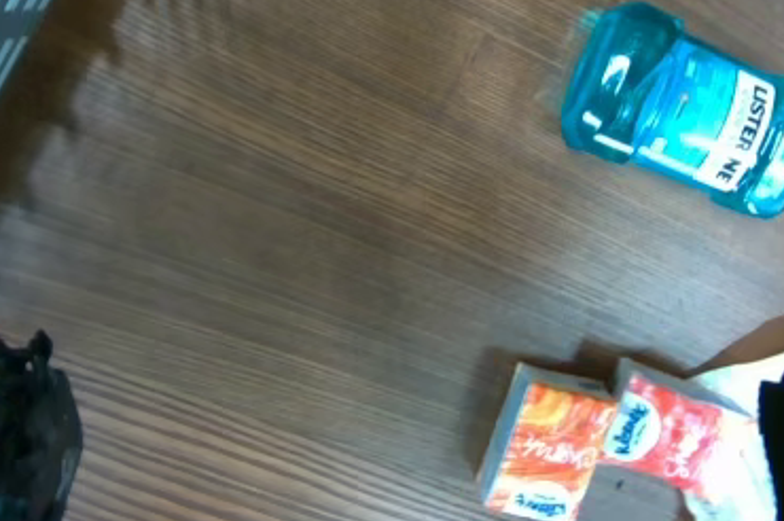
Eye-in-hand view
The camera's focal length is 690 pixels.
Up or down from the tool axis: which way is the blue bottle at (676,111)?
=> Move down.
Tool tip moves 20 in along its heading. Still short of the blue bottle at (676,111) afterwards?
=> nope
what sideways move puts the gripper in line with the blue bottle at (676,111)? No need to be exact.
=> Should be 12 cm right.
